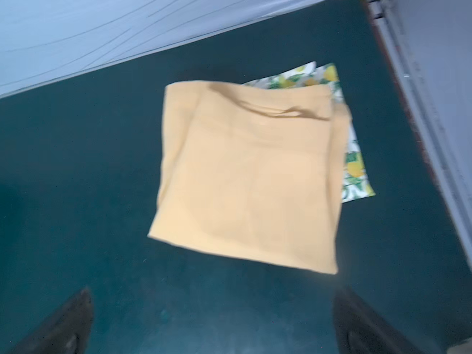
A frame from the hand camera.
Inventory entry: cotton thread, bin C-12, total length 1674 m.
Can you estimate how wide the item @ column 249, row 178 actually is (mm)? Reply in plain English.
The real-world width of the item @ column 249, row 178 is close to 236 mm.
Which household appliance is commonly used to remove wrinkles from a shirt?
A clothes iron.
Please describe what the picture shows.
A folded, pale peach cloth lies on a dark green surface, partly covering an item with a yellow and green print, with a whitish sheet-like material at the upper left and dark gripper tips at the bottom.
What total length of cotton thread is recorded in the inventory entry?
1674 m
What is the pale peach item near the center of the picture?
It is a piece of folded fabric.
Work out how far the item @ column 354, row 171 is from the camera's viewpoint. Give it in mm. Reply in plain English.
The camera's distance to the item @ column 354, row 171 comes out to 326 mm.
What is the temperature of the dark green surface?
The photo cannot show that.
